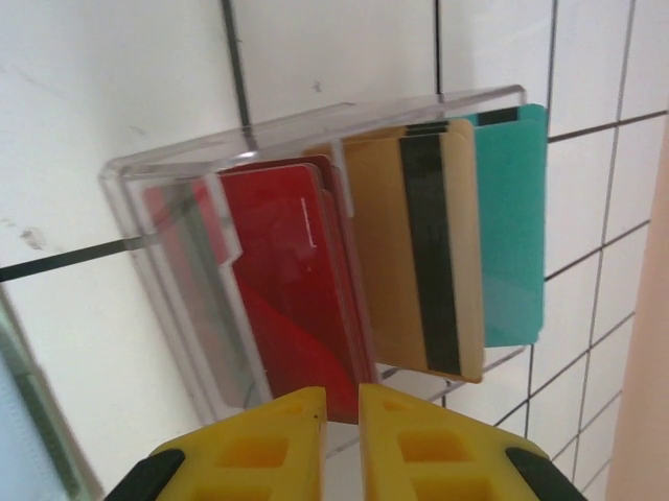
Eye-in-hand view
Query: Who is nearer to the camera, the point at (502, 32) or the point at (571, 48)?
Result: The point at (502, 32)
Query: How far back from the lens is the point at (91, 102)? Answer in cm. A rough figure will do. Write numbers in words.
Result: Twelve centimetres
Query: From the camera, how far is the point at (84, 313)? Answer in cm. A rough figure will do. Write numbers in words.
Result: Thirteen centimetres
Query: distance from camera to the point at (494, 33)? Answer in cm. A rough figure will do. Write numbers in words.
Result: Twenty-one centimetres
